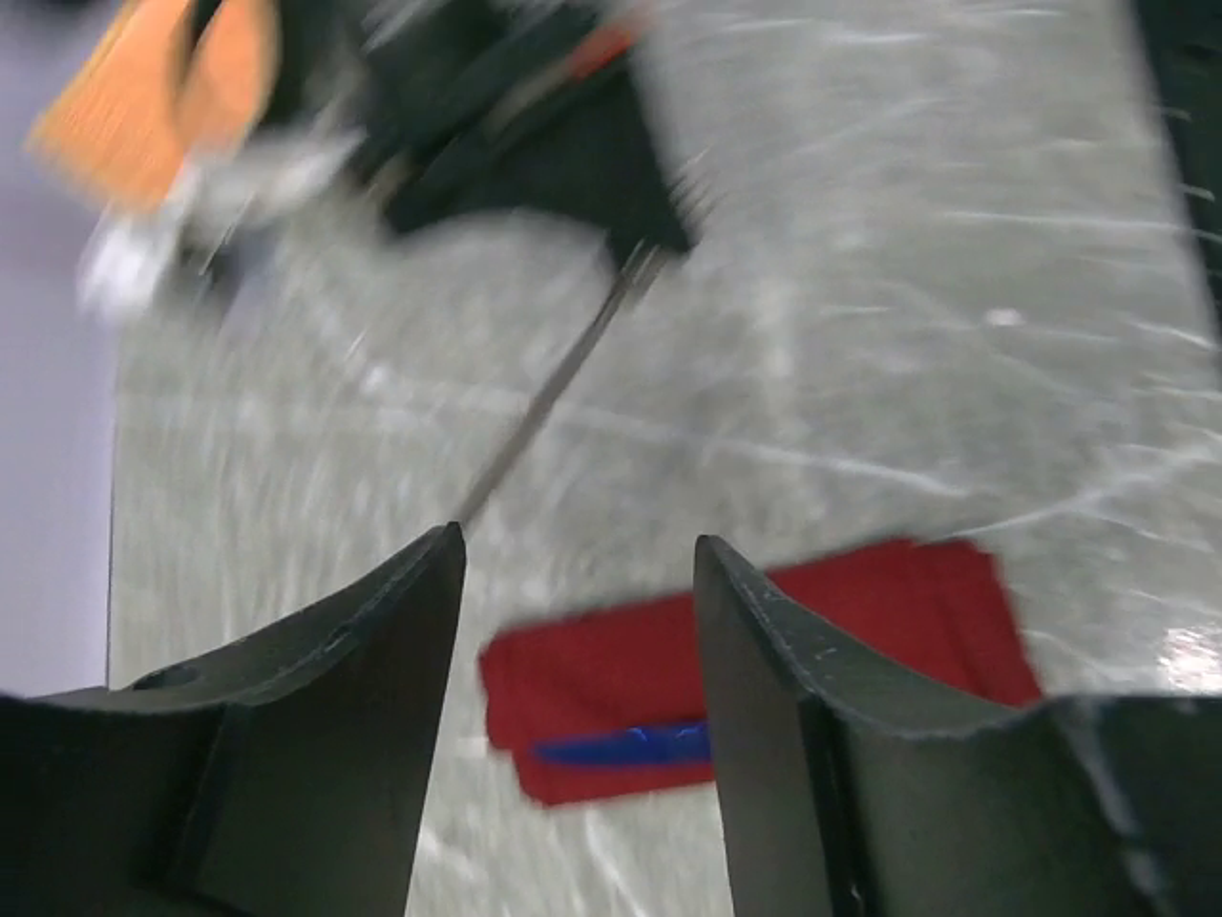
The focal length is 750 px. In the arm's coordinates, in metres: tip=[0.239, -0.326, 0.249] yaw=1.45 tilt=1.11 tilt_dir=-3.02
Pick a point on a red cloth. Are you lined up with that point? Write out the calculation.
Red cloth: at (604, 669)
Going straight down, the gripper lands at: (803, 576)
Gap right in the image ≈ -0.098 m
Gap up in the image ≈ -0.045 m
Image right, in the arm's axes = (cos(yaw), sin(yaw)) = (cos(1.45), sin(1.45)) = (0.121, 0.993)
Image up, in the arm's axes = (-sin(yaw), cos(yaw)) = (-0.993, 0.121)
Move = gap right × image right + gap up × image up = -0.098 × (0.121, 0.993) + (-0.045) × (-0.993, 0.121) = (0.033, -0.103) m
Goal = tip + move = (0.239, -0.326) + (0.033, -0.103) = (0.272, -0.429) m
Distance to move = √(0.033² + (-0.103)²) = 0.108 m
Lined up (within 0.02 m)? 0.108 ≥ 0.02, so no
